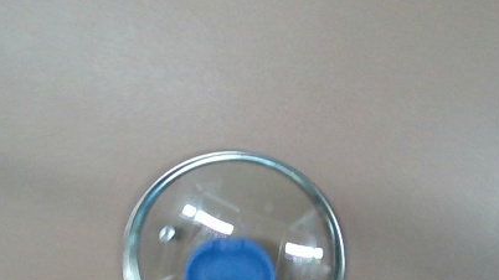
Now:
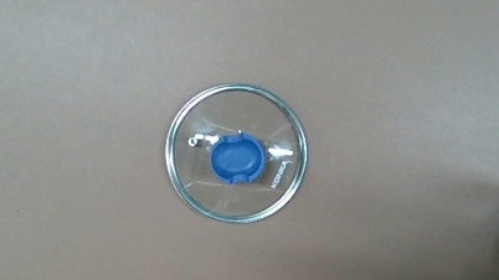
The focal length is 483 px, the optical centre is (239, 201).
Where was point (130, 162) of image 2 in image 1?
[72, 249]
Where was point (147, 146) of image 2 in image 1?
[99, 228]
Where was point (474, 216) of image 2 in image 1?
out of view
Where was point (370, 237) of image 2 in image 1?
out of view
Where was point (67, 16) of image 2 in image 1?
[3, 19]
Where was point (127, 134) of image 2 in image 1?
[71, 206]
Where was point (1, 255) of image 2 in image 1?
out of view
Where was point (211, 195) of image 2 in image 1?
out of view
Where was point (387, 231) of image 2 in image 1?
out of view
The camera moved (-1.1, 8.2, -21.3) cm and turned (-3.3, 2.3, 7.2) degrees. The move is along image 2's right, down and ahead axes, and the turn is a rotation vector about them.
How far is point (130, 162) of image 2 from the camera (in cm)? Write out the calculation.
Match in image 1: (72, 249)
Lens distortion: small
Corrected for the turn = (72, 249) rotated by (3.3, -2.3, -7.2) degrees = (57, 244)
Disparity in y = 244 - 162 = 82 px
Pixels from centre = 244 - 201 = 43 px
Depth = (focal length × move down - pixels from centre × move ahead) / disparity = (483 × 8.2 - 43 × (-21.3)) / 82 = (3960.6 - (-915.9)) / 82 = 4876.5 / 82 = 59.5 cm
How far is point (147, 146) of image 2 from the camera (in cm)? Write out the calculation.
Match in image 1: (99, 228)
Lens distortion: small
Corrected for the turn = (99, 228) rotated by (3.3, -2.3, -7.2) degrees = (81, 219)
Disparity in y = 219 - 146 = 73 px
Pixels from centre = 219 - 201 = 18 px
Depth = (focal length × move down - pixels from centre × move ahead) / disparity = (483 × 8.2 - 18 × (-21.3)) / 73 = (3960.6 - (-383.4)) / 73 = 4344 / 73 = 59.5 cm
